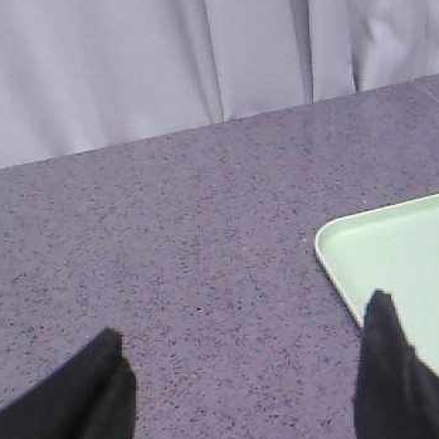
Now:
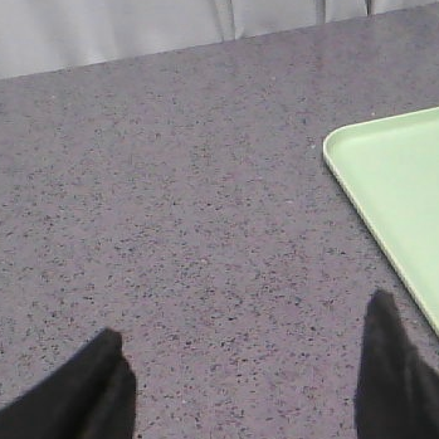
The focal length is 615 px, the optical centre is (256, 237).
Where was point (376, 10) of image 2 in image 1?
[365, 87]
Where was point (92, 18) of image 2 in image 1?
[79, 108]
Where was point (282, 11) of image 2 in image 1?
[270, 93]
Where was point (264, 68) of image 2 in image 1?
[254, 152]
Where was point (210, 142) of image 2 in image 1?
[200, 237]
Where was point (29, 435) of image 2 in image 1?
on the gripper
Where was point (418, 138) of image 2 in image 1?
[411, 229]
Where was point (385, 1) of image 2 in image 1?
[373, 78]
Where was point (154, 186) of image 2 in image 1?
[141, 289]
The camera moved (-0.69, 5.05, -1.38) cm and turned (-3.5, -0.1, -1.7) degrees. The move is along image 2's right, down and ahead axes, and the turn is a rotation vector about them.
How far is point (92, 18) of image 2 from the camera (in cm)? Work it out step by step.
In image 1: (79, 108)
Lens distortion: small
Without the rotation = (79, 108) rotated by (3.5, 0.1, 1.7) degrees = (82, 63)
Parallax in y = 63 − 18 = 45 px
Pixels from centre = 63 − 237 = -174 px
Depth = (focal length × move down − pixels from centre × move ahead) ÷ parallax = (615 × 5.05 − (-174) × (-1.38)) ÷ 45 = (3105.75 − 240.12) ÷ 45 = 2865.63 ÷ 45 = 63.7 cm
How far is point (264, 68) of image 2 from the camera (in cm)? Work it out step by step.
In image 1: (254, 152)
Lens distortion: small
Without the rotation = (254, 152) rotated by (3.5, 0.1, 1.7) degrees = (258, 113)
Parallax in y = 113 − 68 = 45 px
Pixels from centre = 113 − 237 = -124 px
Depth = (focal length × move down − pixels from centre × move ahead) ÷ parallax = (615 × 5.05 − (-124) × (-1.38)) ÷ 45 = (3105.75 − 171.12) ÷ 45 = 2934.63 ÷ 45 = 65.2 cm
